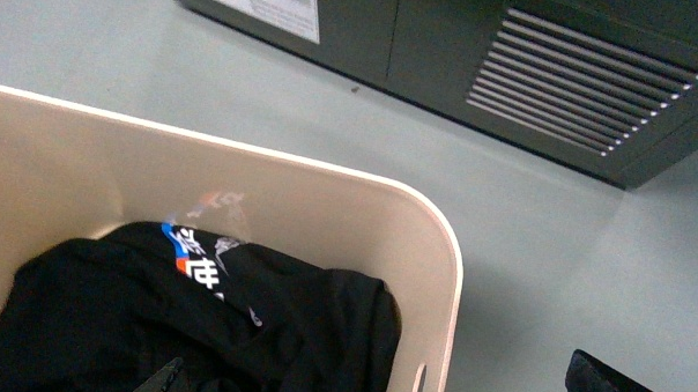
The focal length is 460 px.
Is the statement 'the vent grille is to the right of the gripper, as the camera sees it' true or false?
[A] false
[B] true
[B] true
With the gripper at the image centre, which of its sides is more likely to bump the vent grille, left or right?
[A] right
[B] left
[A] right
